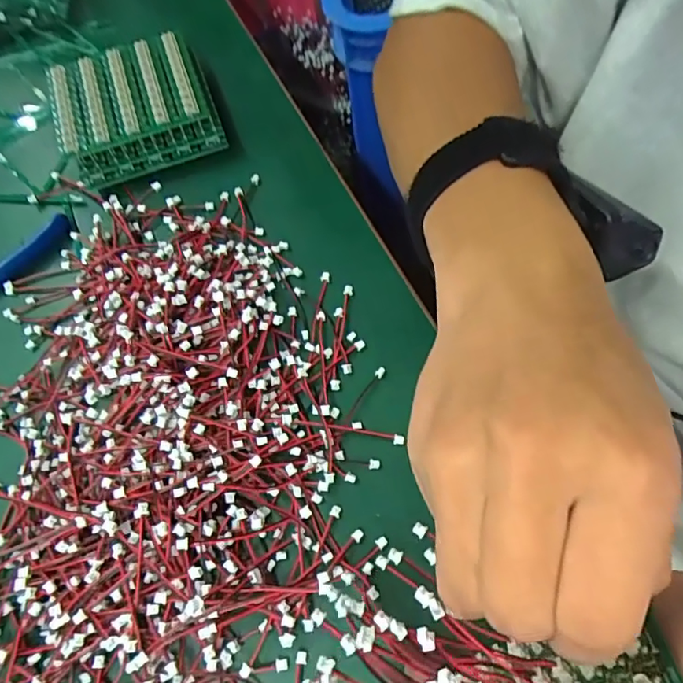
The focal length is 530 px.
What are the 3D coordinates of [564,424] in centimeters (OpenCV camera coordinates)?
(5.2, 1.9, 12.3)

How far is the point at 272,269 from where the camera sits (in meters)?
0.287

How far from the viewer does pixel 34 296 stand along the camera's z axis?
0.295 meters

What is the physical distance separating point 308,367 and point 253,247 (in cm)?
7.9

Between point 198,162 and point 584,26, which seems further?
point 198,162

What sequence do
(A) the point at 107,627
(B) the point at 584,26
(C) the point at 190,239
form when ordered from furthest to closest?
(C) the point at 190,239 > (B) the point at 584,26 > (A) the point at 107,627

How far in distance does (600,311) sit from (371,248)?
0.505 ft

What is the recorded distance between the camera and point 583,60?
0.846 ft

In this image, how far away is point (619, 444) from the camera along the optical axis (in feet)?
0.388

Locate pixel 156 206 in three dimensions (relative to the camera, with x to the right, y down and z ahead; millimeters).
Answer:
(-109, -80, 311)

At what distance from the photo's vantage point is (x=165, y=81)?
0.317m

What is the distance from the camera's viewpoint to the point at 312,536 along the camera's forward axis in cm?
23.3

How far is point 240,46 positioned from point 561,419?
343mm

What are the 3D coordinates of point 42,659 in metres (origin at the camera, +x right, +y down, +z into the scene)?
(-0.125, 0.133, 0.220)

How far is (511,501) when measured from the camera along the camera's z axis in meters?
0.126

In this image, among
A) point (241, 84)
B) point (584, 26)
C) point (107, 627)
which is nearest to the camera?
point (107, 627)

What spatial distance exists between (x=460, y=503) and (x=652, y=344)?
213mm

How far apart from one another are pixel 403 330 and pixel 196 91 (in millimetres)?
192

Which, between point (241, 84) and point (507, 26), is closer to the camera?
point (507, 26)

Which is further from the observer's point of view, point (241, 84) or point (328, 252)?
point (241, 84)

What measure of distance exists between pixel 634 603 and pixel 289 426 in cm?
15.7

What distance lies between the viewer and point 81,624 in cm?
21.3

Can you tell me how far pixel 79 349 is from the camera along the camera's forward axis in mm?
264
